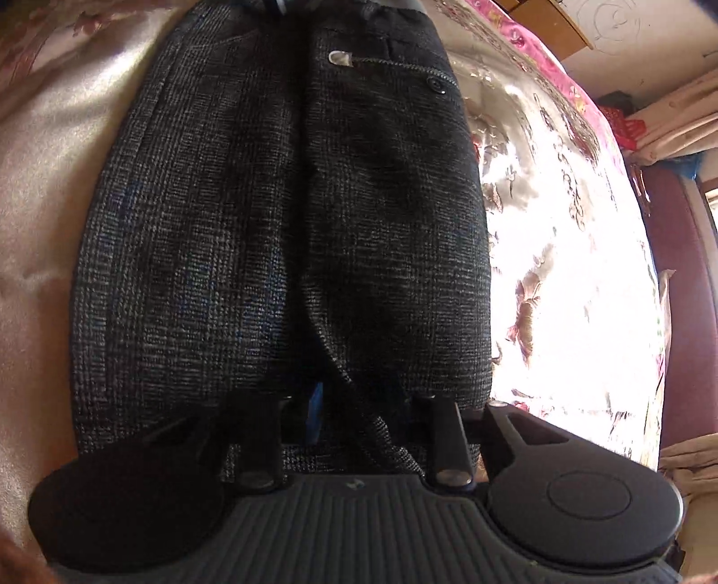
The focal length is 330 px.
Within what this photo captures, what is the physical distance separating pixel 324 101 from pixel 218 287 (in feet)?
0.34

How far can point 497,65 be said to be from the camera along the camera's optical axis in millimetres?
302

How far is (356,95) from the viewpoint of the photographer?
150 mm

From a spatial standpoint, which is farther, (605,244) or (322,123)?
(605,244)

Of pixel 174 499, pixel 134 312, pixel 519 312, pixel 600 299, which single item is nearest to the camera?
pixel 174 499

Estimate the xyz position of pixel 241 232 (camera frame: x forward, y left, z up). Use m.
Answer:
(0.125, 0.044, 0.027)

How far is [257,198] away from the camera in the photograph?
0.13 m

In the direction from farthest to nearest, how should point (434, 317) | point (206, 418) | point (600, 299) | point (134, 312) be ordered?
point (600, 299) > point (434, 317) > point (134, 312) > point (206, 418)

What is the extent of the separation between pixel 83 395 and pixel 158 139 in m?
0.11

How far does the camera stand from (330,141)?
0.14 meters

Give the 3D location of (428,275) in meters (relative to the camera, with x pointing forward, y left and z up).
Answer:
(0.134, -0.031, 0.011)

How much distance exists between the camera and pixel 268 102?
141mm

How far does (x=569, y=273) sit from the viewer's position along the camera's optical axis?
0.30 metres

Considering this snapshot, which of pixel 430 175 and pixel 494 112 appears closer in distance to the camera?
pixel 430 175

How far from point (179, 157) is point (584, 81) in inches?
99.51

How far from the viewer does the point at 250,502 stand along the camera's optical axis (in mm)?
50

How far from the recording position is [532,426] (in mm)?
75

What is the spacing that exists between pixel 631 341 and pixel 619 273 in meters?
0.12

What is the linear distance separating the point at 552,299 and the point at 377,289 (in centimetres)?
22.6

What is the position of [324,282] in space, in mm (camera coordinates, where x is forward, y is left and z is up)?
(131, 12, 7)

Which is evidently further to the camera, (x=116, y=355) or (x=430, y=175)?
(x=430, y=175)

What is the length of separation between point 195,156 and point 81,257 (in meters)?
0.06

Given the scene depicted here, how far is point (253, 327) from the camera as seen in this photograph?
0.394 feet
